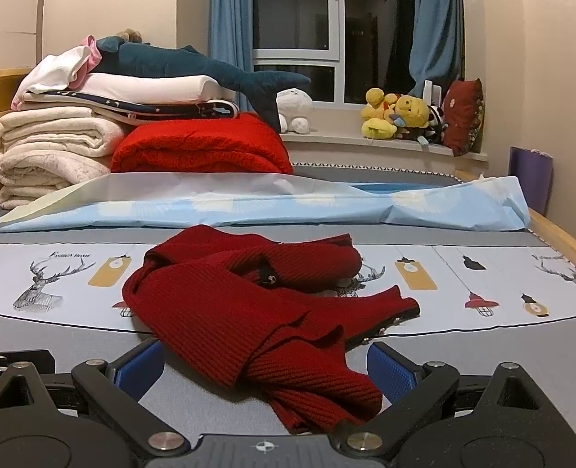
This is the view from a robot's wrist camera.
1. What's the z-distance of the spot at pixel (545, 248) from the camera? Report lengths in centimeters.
75.7 centimeters from the camera.
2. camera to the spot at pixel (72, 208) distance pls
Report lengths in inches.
Roughly 34.5 inches.
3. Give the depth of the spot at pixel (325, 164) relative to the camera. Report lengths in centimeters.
The depth is 146.0 centimeters.
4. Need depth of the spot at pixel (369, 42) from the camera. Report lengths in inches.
78.7 inches from the camera.
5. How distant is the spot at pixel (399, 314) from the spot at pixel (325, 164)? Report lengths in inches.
I'd say 41.7 inches.
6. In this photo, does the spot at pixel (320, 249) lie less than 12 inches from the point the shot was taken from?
no
